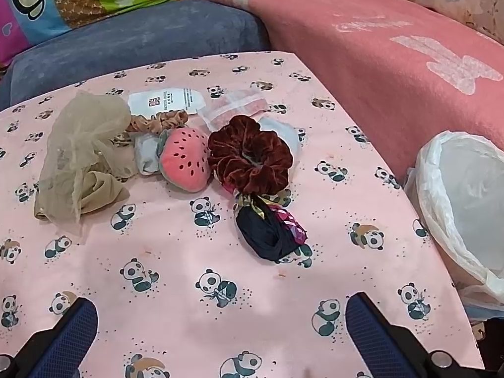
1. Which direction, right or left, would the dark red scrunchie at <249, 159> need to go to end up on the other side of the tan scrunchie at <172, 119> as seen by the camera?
Left.
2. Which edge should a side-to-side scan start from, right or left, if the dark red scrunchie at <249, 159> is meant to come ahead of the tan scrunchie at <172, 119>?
Right.
